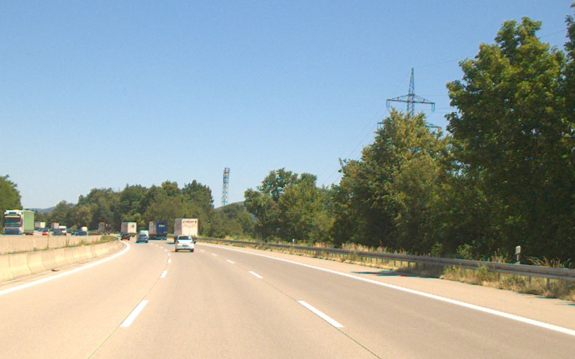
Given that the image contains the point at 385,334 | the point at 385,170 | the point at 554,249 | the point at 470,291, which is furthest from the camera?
the point at 385,170

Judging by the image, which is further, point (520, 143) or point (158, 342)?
point (520, 143)

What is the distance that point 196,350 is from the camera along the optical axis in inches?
461

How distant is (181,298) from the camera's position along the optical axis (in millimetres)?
21532

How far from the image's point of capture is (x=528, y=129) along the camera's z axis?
3534cm

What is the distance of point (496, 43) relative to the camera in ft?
120

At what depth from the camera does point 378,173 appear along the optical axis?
63.2 meters

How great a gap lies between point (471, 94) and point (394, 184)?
26.7 metres

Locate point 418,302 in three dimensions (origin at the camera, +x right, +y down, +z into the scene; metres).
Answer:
(3.08, 2.78, 20.76)

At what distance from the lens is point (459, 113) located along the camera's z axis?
37645mm

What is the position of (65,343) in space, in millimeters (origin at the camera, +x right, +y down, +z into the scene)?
(-3197, 2240, 12290)

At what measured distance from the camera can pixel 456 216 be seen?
47194 mm

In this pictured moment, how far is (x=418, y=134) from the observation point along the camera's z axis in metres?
65.6

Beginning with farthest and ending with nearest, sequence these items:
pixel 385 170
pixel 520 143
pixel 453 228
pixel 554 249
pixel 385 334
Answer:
pixel 385 170
pixel 453 228
pixel 520 143
pixel 554 249
pixel 385 334

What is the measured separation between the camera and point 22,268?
32.0 m

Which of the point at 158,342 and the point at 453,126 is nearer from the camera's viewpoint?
the point at 158,342

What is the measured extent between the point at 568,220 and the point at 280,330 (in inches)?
881

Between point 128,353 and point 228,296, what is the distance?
11.1 m

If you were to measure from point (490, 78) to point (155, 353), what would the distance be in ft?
89.5

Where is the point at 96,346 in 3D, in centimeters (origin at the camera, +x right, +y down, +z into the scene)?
(-266, 222, 1195)

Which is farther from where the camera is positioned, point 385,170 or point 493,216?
point 385,170

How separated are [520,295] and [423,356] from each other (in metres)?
13.2

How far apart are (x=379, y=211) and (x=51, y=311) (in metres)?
46.9
